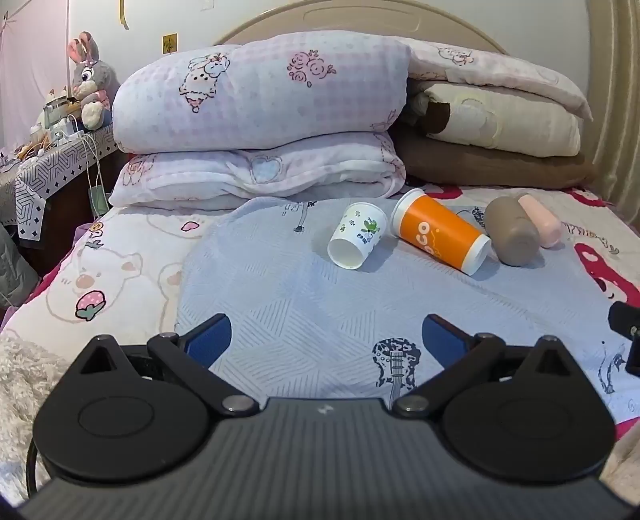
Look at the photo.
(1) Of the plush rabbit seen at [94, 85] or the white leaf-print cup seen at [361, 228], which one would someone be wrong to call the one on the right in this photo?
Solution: The plush rabbit
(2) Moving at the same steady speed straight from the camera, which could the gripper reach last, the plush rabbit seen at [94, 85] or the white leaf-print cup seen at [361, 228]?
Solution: The plush rabbit
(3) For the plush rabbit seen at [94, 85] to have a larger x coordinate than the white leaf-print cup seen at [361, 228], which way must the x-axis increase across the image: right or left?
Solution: Left
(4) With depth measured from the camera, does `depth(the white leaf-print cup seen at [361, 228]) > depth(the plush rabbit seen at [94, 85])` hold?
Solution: No
